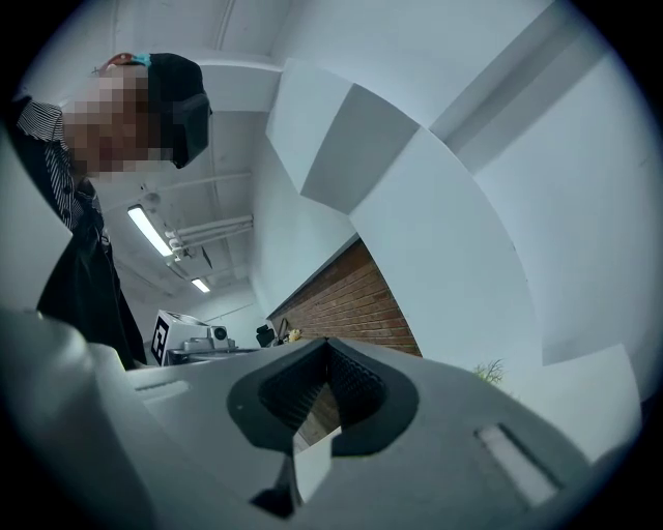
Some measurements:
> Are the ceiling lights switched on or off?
Switched on
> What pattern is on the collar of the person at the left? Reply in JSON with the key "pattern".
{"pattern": "striped"}
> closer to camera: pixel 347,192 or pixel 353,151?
Pixel 353,151.
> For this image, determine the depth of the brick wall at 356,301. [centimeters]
99.9 cm.
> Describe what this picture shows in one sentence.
A fisheye view over a gripper's dark jaws shows a person in a dark cap and dark clothing on the left, in a white-walled room with a brown brick-patterned section and lights on the ceiling.
